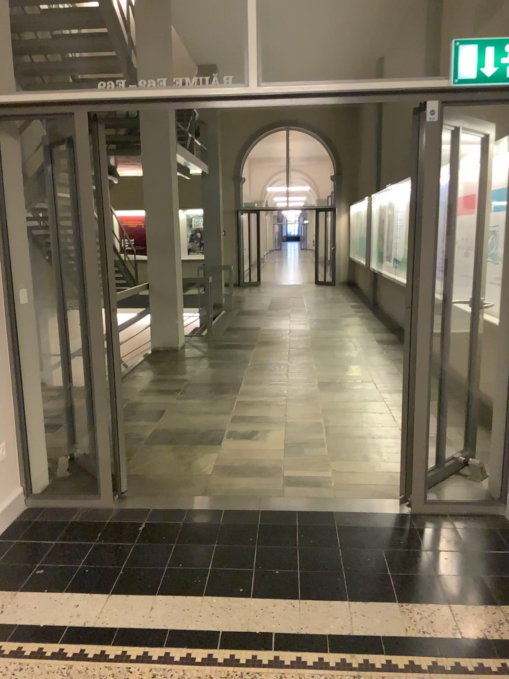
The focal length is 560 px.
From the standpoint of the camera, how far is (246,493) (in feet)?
10.9

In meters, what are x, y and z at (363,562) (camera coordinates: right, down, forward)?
(0.50, 1.05, 2.58)

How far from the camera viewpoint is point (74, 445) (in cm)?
381

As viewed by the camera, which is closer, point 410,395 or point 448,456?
point 410,395

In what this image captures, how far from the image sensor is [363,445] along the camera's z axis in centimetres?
400

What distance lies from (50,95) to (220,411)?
9.24ft

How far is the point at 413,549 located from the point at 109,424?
1700 millimetres

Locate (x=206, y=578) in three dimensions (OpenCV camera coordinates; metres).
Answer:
(-0.21, 1.08, 2.48)

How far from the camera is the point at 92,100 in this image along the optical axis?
2799mm

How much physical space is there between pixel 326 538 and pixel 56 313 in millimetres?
2168

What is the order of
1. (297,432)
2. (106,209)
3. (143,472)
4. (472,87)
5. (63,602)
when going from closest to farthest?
(63,602), (472,87), (106,209), (143,472), (297,432)

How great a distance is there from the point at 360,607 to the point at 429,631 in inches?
10.6

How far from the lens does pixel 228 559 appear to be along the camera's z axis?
8.63 ft

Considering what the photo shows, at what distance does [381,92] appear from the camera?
270 cm

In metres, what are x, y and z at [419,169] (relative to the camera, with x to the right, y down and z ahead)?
(0.81, -0.79, 2.76)

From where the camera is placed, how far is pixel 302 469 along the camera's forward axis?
143 inches

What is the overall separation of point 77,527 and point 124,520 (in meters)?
0.24

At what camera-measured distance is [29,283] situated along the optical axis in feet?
10.6

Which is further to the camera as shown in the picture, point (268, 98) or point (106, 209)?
point (106, 209)

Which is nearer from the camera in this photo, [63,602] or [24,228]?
[63,602]

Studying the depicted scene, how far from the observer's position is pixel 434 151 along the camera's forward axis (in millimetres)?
2750

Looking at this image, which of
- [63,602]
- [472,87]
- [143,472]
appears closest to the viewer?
[63,602]

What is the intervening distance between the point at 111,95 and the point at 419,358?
203 centimetres
